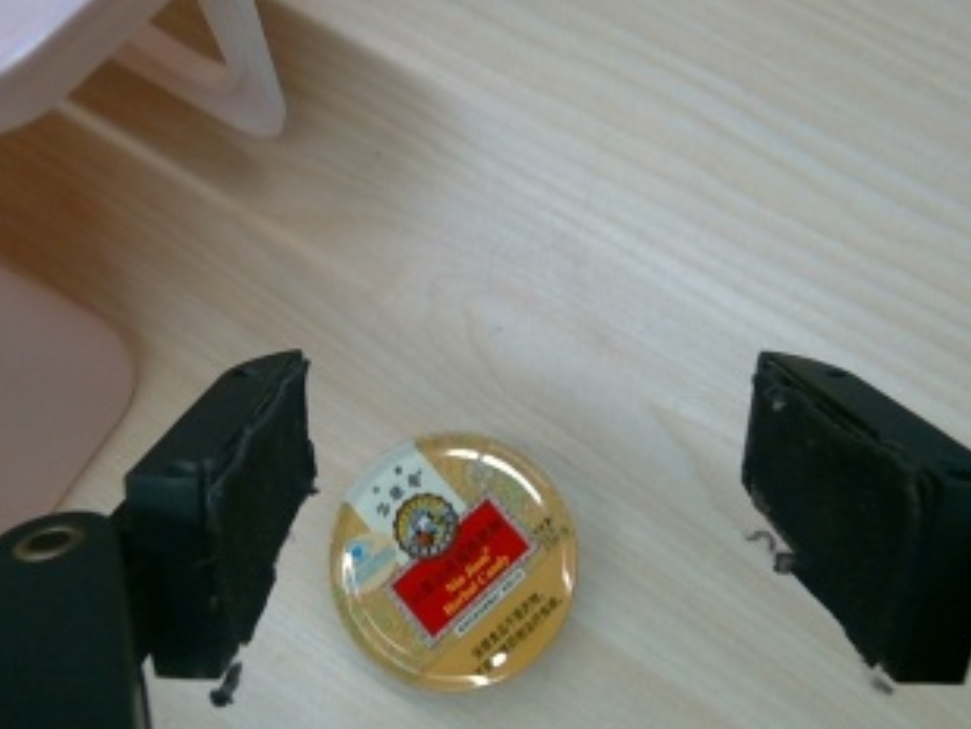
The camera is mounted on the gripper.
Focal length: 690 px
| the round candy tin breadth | 6.6 cm |
